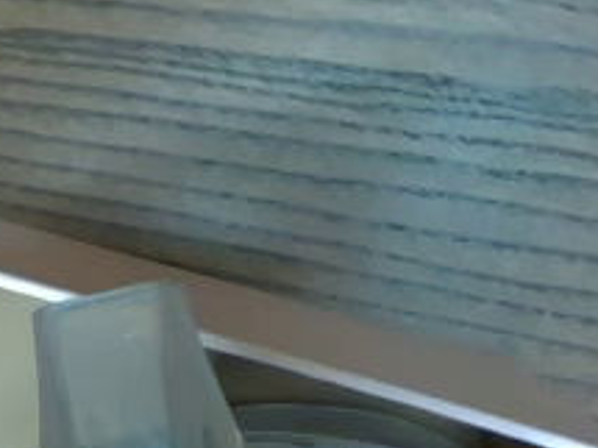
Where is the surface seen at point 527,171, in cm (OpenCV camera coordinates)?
(6.0, -1.5, 25.1)

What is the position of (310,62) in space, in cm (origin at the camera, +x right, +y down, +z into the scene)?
(0.2, -4.5, 25.1)

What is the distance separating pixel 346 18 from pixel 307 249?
65 millimetres

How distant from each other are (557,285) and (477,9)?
0.254ft

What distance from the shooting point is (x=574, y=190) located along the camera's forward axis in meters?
0.252

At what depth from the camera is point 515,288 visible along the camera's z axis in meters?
0.252

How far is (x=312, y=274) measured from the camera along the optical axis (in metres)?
0.251

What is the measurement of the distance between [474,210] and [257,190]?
5.9 cm

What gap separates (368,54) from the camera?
25.1cm

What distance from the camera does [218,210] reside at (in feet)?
0.823

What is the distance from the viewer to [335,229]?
0.824 ft

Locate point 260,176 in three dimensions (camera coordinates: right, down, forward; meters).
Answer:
(-0.011, -0.013, 0.251)

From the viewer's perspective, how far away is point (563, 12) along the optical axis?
251 millimetres

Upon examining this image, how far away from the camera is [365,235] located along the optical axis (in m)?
0.251

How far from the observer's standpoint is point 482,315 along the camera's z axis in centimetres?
25.2

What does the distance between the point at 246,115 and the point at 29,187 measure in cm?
6.5
